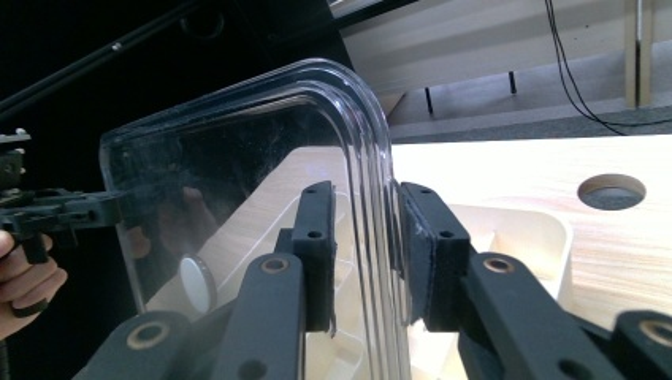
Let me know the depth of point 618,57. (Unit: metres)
1.429 metres.
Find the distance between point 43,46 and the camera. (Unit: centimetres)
101.1 centimetres.
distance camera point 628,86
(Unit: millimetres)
1205 millimetres.
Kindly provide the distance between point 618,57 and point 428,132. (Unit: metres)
0.823 metres.
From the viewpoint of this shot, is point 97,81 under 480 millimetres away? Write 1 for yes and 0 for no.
0
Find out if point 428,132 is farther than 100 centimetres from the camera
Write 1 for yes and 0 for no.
1
